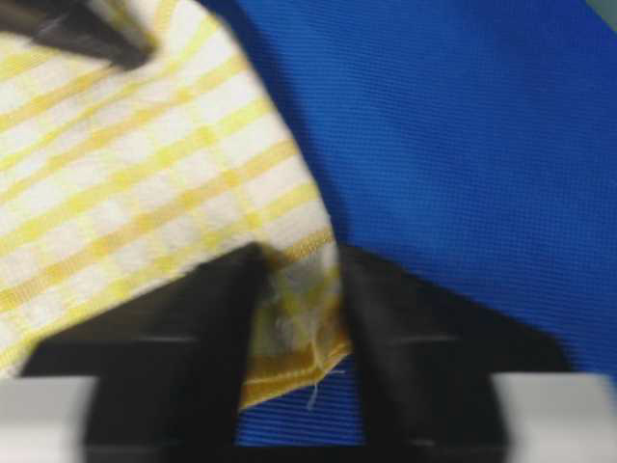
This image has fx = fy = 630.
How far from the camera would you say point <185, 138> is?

Around 15.3 centimetres.

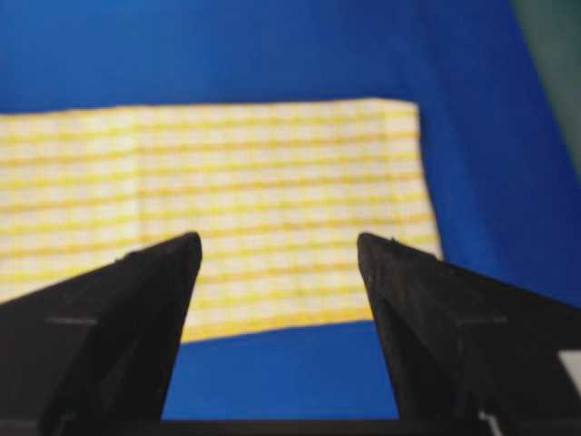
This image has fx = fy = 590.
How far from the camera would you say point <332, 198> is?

Around 35.5 centimetres.

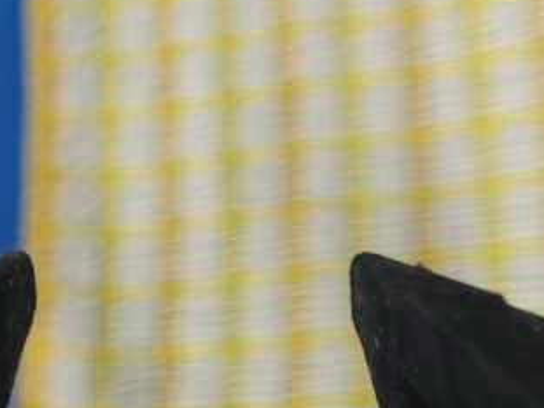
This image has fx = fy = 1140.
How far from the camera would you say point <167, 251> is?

Around 23.3 centimetres.

